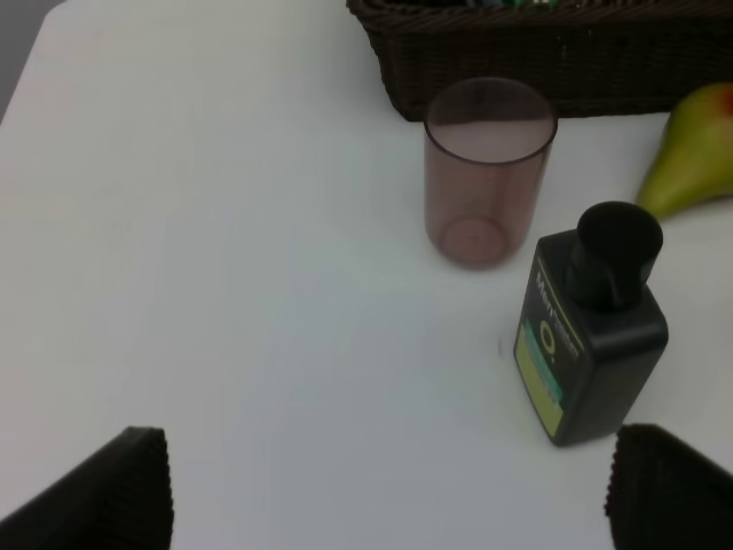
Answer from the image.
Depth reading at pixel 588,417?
Pixel 588,417 sits about 31.4 cm away.
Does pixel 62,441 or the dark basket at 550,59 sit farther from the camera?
The dark basket at 550,59 lies farther out.
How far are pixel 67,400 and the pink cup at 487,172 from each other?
Looks like 24.4 cm.
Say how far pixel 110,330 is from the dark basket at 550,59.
Straight line: 30.4 cm.
